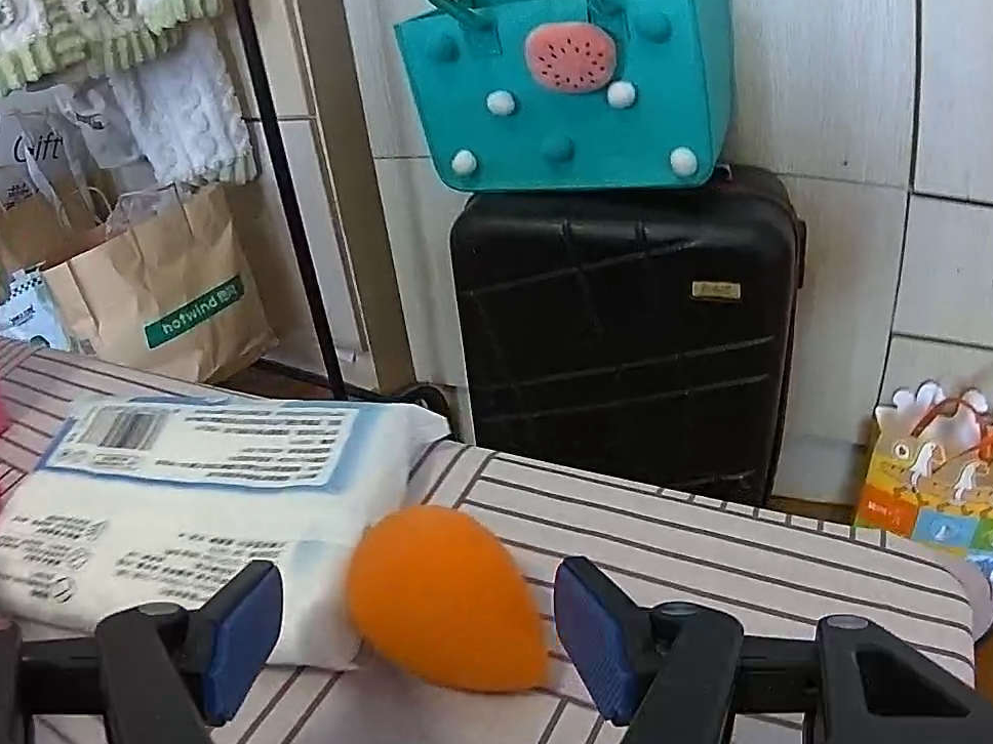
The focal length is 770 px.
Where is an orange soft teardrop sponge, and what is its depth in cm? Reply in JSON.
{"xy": [446, 613], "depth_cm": 16.0}
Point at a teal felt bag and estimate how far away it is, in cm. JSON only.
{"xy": [569, 95], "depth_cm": 64.6}
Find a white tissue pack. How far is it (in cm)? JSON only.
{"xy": [210, 505], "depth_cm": 21.0}
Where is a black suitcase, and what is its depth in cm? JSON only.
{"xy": [626, 331], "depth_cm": 71.0}
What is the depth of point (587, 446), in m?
0.802
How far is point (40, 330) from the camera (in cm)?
119.0
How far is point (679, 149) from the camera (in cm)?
63.8
